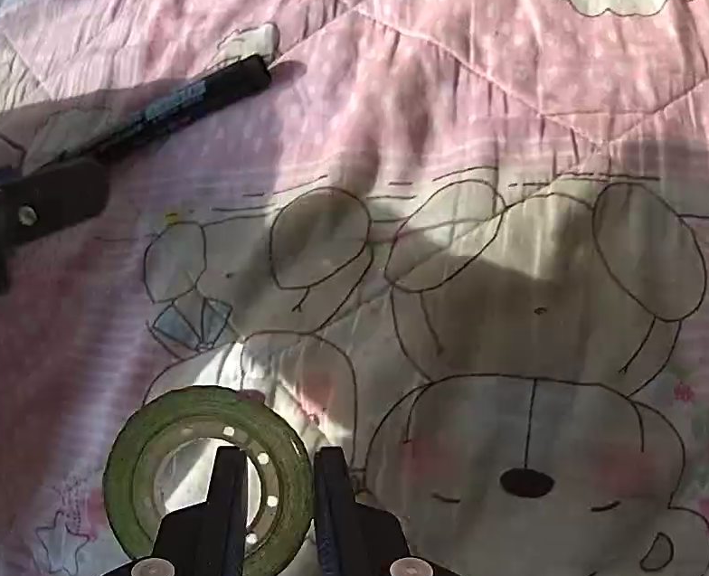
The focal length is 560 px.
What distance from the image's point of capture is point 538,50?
177 millimetres

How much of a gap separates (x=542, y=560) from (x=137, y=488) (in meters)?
0.104

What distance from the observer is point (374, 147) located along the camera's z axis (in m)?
0.184

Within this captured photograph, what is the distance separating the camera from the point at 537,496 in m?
0.134

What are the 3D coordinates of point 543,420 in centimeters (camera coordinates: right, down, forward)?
(5.1, 3.4, 14.1)

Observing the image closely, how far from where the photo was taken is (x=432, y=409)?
0.494ft

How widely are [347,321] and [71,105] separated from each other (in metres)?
0.198

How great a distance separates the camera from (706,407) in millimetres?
127

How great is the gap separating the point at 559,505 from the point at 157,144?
0.201 metres

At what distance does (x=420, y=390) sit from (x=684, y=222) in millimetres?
94

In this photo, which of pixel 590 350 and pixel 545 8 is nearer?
pixel 590 350

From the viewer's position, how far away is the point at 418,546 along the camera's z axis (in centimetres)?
13.9

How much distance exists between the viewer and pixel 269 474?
0.121 metres

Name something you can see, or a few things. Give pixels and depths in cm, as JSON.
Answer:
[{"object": "marker", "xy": [188, 101], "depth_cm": 20.9}, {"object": "green tape roll", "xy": [135, 471], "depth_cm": 11.4}, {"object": "pink bear-print quilt", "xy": [595, 127], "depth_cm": 16.2}]

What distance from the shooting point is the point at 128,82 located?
0.794ft

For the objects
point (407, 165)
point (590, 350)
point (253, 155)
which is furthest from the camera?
point (253, 155)

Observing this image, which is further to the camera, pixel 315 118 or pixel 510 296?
pixel 315 118

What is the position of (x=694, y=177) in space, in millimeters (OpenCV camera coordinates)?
(106, -35, 147)
